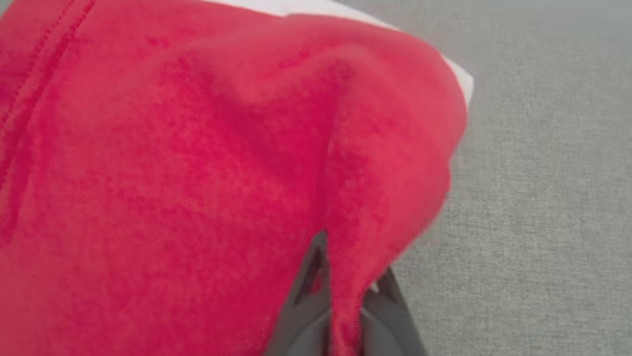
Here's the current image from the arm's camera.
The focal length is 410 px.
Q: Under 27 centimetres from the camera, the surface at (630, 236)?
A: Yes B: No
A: A
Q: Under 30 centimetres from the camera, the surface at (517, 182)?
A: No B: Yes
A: B
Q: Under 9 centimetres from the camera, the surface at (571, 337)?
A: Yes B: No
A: B
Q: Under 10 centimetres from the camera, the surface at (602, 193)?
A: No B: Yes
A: A
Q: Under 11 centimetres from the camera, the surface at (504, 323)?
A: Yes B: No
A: B
